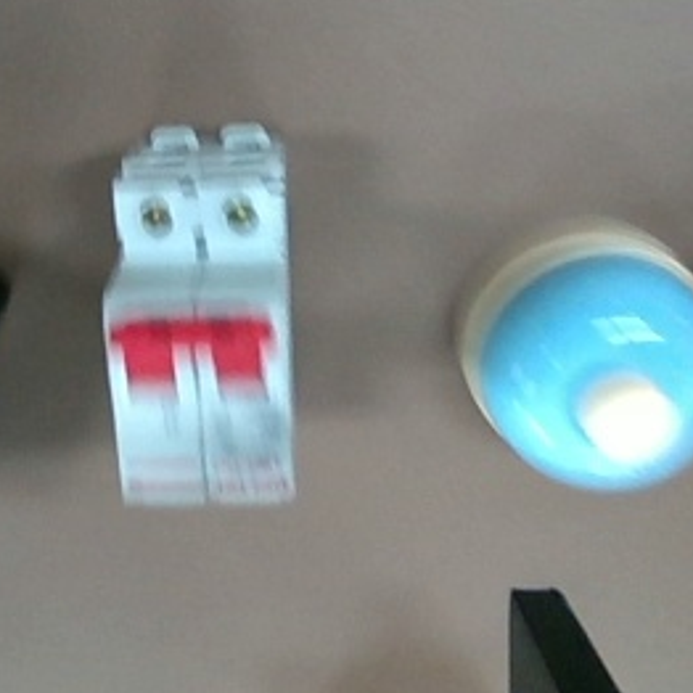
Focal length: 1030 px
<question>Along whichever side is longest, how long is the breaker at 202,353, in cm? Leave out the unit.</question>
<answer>8.8</answer>
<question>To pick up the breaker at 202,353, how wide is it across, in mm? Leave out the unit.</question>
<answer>35</answer>
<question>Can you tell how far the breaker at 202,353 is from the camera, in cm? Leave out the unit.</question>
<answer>19.8</answer>
